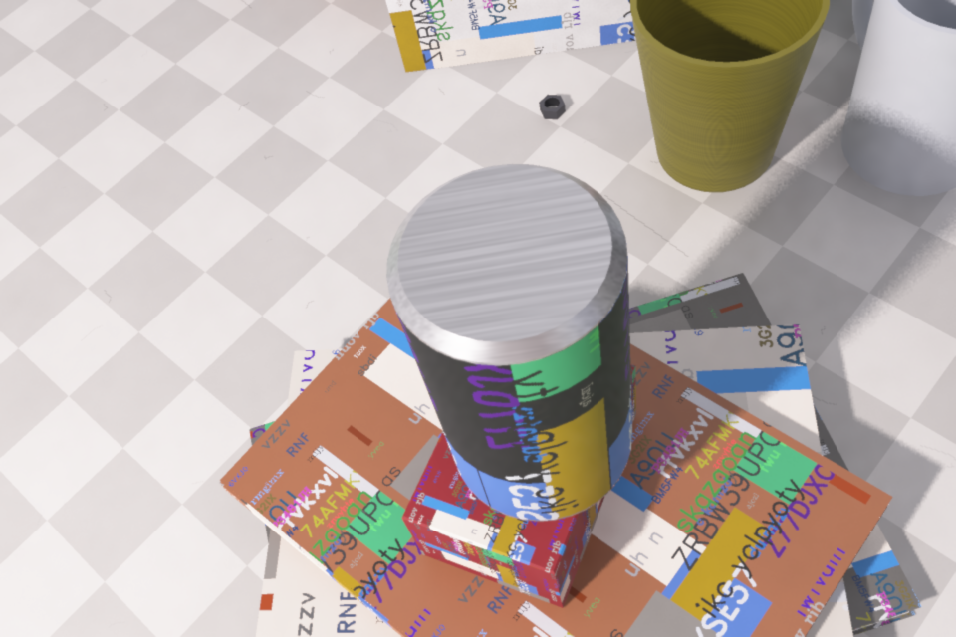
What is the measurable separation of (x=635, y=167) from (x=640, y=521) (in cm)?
21.5

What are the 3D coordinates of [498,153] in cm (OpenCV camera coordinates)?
(1.1, -9.1, 55.4)

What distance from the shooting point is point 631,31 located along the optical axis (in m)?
0.578

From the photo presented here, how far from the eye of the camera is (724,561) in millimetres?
381

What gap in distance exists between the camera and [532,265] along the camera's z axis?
264 mm

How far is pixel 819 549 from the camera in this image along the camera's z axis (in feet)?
1.240

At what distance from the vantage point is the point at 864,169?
1.658 feet

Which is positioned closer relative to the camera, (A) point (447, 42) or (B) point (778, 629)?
(B) point (778, 629)

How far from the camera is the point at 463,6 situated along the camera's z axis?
55.7 cm

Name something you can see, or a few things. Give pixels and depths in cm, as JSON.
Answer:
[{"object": "nut", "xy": [550, 103], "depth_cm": 56.5}, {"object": "cup", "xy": [722, 102], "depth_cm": 44.9}]

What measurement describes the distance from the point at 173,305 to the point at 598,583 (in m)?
0.277

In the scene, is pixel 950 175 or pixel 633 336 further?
pixel 950 175

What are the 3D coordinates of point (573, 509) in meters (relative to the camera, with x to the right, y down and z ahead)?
(0.033, 0.066, 0.345)

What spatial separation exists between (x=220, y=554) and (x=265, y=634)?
0.202 ft

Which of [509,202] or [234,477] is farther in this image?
[234,477]

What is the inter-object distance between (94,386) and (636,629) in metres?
0.301

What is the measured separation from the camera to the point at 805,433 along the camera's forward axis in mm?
415

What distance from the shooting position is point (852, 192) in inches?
19.96
